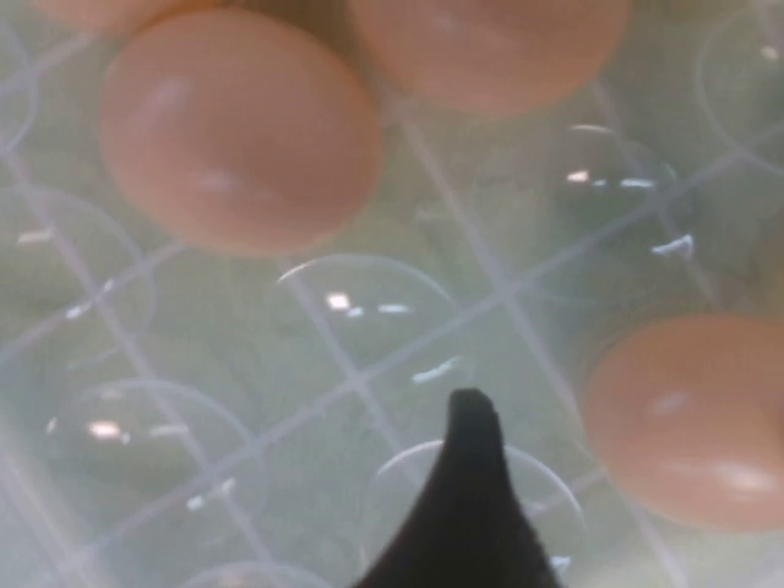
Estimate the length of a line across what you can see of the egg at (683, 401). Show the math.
Physical size ≈ 4.0 cm
Edges: (683, 317), (683, 520)
Size in the image = 520 − 317 = 203 px
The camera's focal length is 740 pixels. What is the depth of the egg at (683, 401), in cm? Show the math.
Depth = focal length × physical size / size in the image = 740 × 4.0 / 203 = 14.6 cm
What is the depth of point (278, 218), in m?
0.140
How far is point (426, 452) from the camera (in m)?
0.177
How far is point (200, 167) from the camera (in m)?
0.137
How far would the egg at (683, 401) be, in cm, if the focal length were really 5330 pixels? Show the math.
Depth = focal length × physical size / size in the image = 5330 × 4.0 / 203 = 105.0 cm
